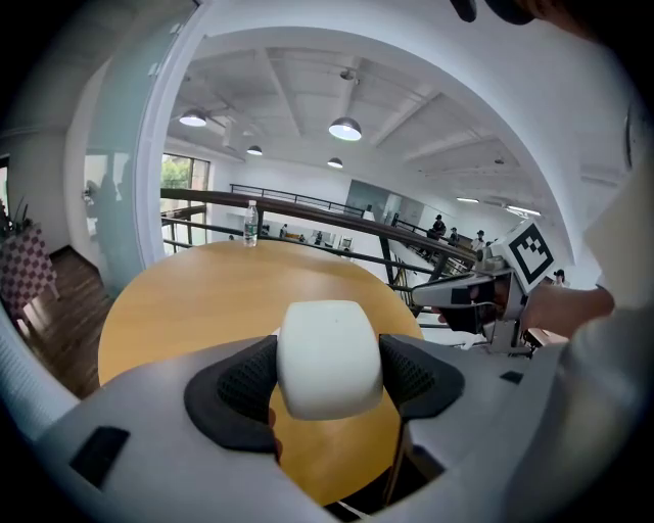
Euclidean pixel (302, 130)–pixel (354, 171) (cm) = 264
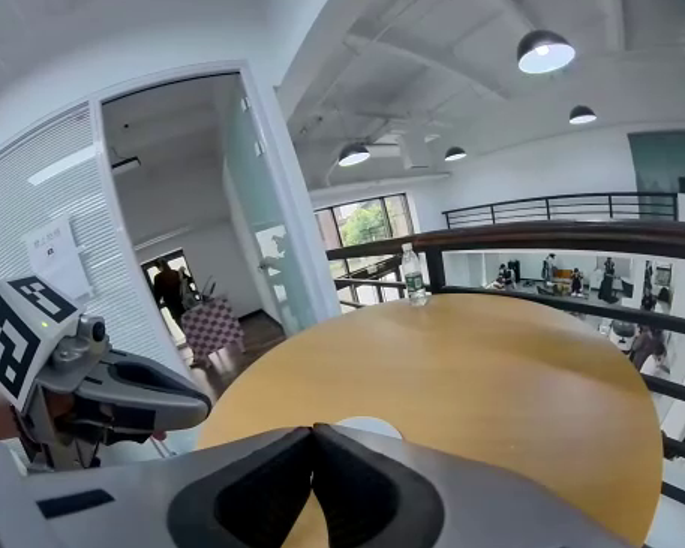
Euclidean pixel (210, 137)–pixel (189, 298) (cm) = 263
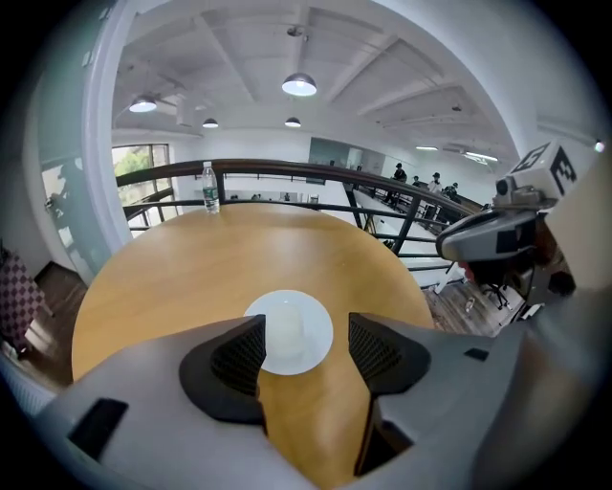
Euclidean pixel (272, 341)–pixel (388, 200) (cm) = 596
